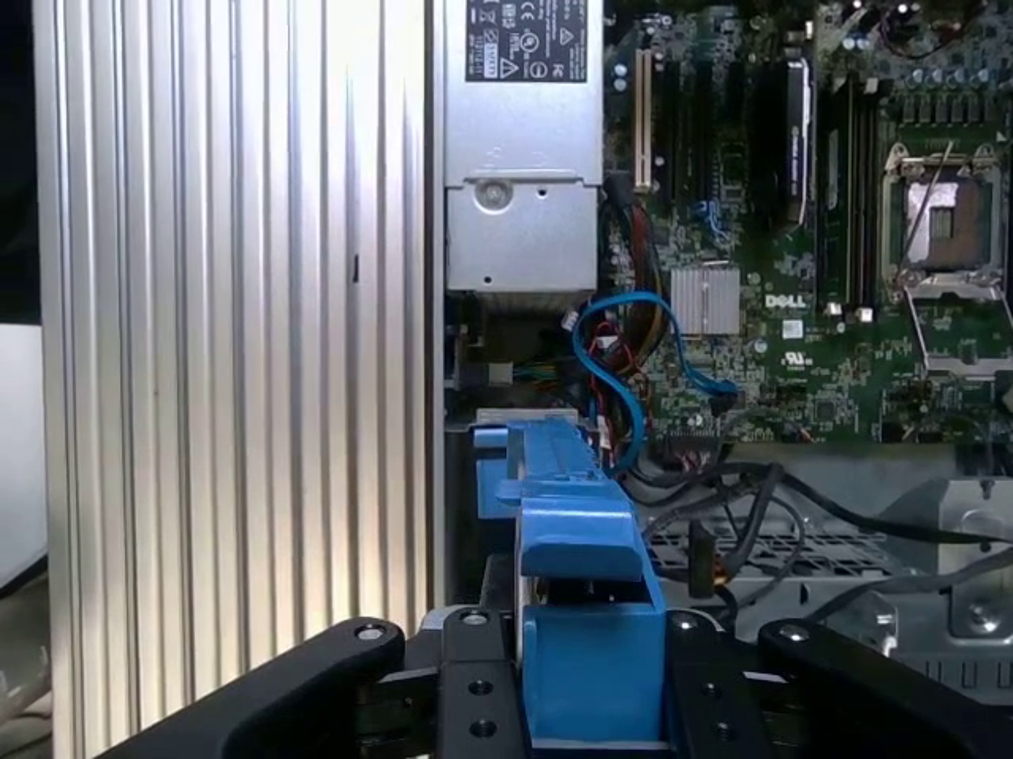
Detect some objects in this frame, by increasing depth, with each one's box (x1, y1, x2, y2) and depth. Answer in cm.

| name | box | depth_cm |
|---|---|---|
| black cable | [723, 463, 785, 580] | 23.0 |
| silver power supply | [445, 0, 603, 310] | 25.8 |
| black cable | [806, 549, 1013, 621] | 29.5 |
| black cable | [714, 585, 741, 632] | 33.0 |
| black cable | [739, 497, 807, 610] | 33.3 |
| black cable | [782, 473, 1011, 544] | 33.7 |
| green motherboard | [605, 2, 1013, 443] | 39.2 |
| blue cable | [692, 201, 730, 244] | 39.8 |
| blue cable | [571, 291, 738, 474] | 40.4 |
| black cable | [643, 490, 742, 542] | 40.9 |
| black cable | [638, 462, 768, 508] | 41.0 |

